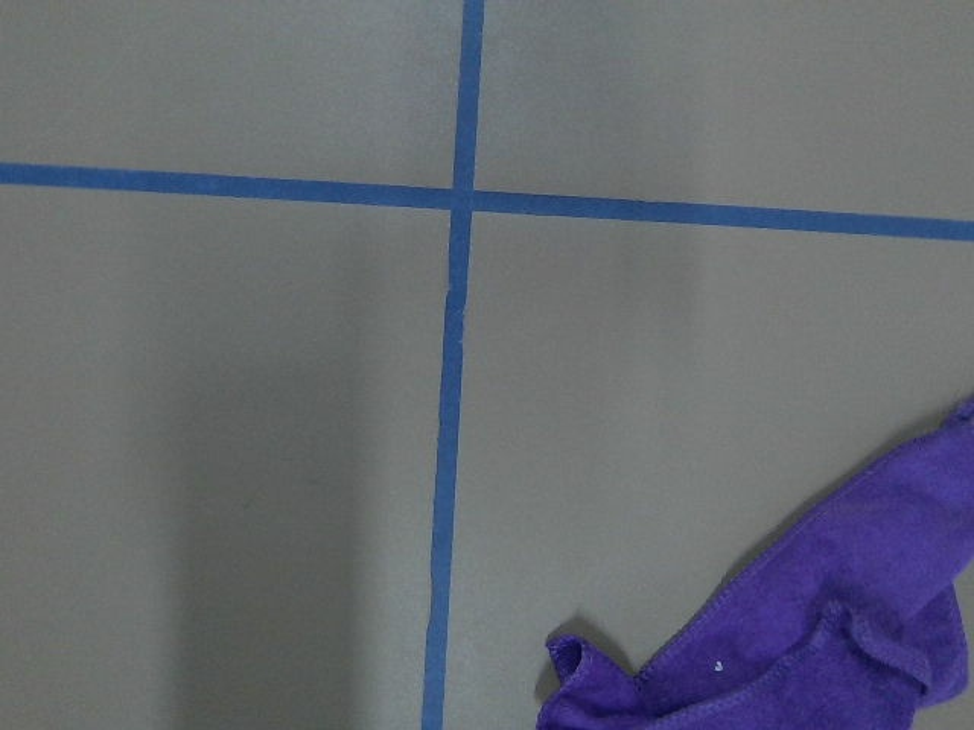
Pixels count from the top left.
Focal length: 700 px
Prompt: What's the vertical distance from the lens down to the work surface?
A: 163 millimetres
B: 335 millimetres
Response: B

